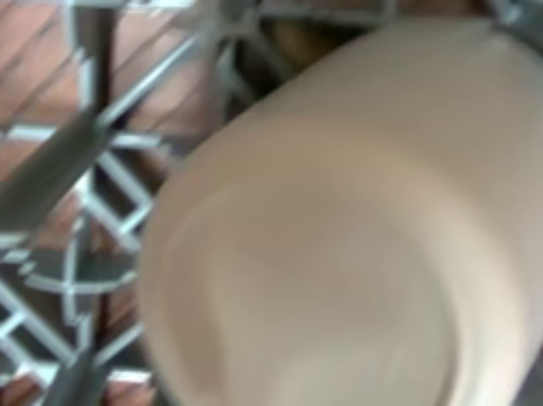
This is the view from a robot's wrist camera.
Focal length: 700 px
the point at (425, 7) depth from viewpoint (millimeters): 188
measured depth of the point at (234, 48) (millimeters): 184
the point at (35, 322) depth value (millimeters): 204
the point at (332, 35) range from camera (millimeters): 187
